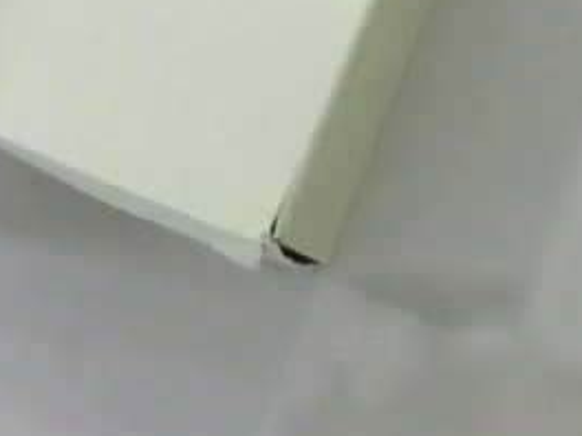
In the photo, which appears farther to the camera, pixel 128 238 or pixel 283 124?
pixel 128 238

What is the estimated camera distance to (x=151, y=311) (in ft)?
1.508

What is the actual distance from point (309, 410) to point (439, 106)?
0.185 meters

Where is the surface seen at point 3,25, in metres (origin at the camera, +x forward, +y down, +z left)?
(0.364, -0.093, 0.141)

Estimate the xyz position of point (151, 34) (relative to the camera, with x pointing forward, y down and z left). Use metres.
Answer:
(0.346, -0.082, 0.063)

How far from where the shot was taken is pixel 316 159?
0.341m

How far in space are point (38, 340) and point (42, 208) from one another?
3.22 inches

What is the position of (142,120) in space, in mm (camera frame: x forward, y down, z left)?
(341, -42, 65)

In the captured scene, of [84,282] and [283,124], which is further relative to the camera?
[84,282]

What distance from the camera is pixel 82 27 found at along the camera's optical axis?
0.354 metres

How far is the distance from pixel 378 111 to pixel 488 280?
11.0cm

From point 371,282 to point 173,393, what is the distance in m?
0.131

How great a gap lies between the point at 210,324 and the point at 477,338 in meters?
0.150

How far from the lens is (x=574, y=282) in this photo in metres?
0.410

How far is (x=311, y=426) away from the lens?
430 millimetres

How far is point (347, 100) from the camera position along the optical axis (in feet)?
1.153

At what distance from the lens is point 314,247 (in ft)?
1.299

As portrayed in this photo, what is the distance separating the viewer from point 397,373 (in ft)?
1.391

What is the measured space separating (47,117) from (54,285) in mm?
156

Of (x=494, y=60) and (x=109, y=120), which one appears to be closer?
(x=109, y=120)

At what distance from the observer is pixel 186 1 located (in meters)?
0.346
